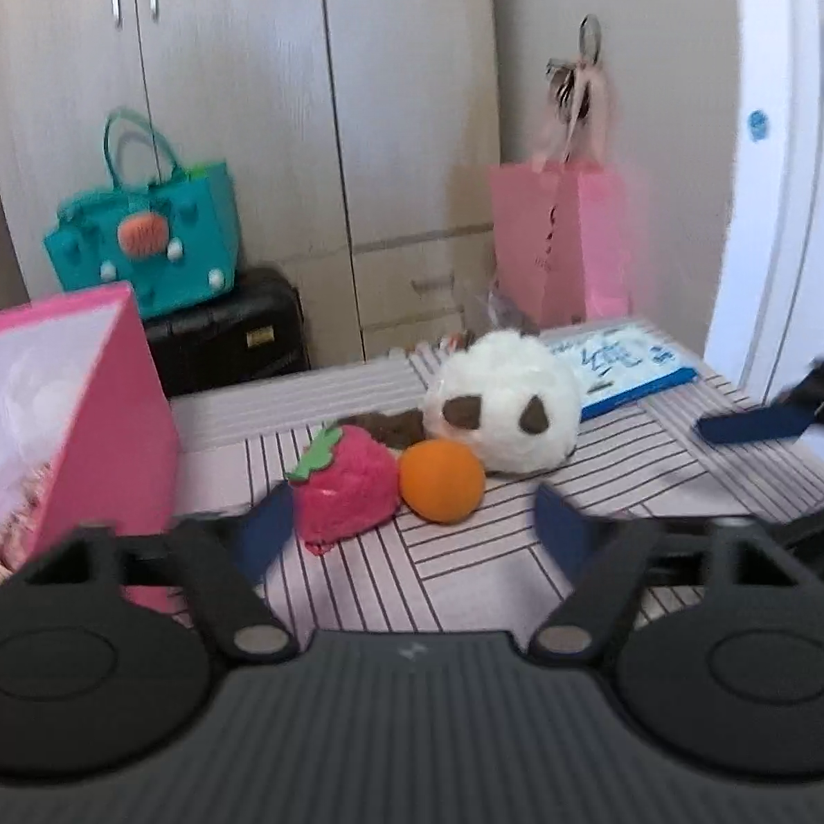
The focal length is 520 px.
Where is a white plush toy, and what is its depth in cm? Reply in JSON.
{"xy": [502, 396], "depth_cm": 24.8}
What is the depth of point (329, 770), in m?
0.037
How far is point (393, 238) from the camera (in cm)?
108.4
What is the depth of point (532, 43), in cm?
83.7
